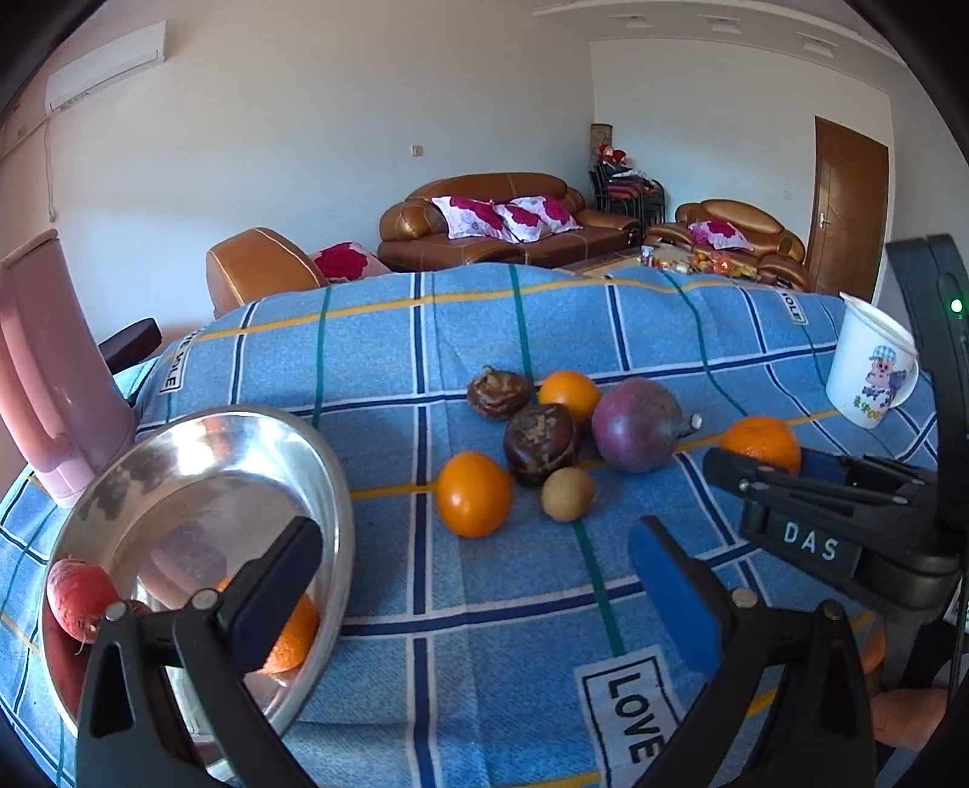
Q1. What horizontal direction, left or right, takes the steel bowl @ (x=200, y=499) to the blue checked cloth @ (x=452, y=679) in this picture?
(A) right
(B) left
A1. (A)

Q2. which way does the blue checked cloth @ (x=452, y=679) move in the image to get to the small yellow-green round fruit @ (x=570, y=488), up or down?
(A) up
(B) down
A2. (A)

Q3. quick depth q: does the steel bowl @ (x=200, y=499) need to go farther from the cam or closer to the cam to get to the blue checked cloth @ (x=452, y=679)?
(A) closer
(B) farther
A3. (A)

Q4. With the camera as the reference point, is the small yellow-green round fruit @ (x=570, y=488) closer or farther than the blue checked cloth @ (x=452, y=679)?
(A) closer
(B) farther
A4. (B)

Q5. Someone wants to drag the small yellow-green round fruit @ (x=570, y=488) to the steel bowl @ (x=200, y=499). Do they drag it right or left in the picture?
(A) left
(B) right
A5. (A)

